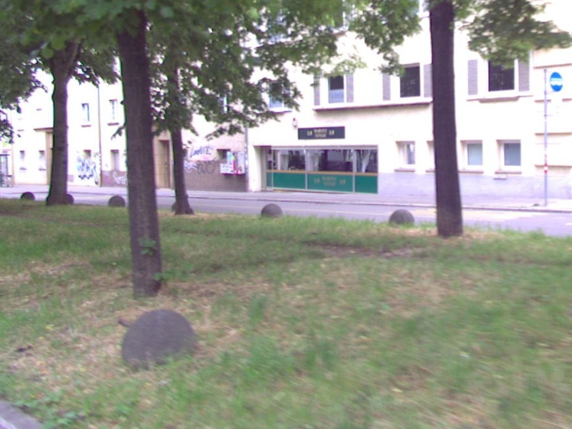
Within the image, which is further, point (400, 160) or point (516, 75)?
point (400, 160)

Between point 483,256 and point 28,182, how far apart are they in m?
51.3

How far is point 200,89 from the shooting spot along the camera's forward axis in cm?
990

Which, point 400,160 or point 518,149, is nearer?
point 518,149

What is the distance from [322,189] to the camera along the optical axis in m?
27.0

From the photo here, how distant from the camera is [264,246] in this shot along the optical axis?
9.12m

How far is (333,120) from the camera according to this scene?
26.3 meters

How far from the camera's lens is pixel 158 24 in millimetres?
5727

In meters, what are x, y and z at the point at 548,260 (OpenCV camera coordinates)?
(2.87, 0.51, 6.75)

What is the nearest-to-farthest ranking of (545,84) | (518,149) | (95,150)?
(545,84) < (518,149) < (95,150)

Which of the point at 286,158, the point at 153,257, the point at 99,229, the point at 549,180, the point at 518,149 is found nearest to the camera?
the point at 153,257

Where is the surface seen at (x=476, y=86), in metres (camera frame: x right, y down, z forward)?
(6.29, -4.12, 20.51)

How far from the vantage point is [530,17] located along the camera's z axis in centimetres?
685

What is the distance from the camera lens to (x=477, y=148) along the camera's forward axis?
69.7ft

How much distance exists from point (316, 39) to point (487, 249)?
4.59 meters

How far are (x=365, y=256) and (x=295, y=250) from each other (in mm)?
950

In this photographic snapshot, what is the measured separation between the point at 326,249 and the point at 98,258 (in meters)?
2.97

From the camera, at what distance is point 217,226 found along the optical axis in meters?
12.5

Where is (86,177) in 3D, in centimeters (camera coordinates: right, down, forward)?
(-1279, -249, 4545)

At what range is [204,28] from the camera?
6430mm

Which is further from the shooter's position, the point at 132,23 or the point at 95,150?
the point at 95,150

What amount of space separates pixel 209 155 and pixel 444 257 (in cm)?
2677

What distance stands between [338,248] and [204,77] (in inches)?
126
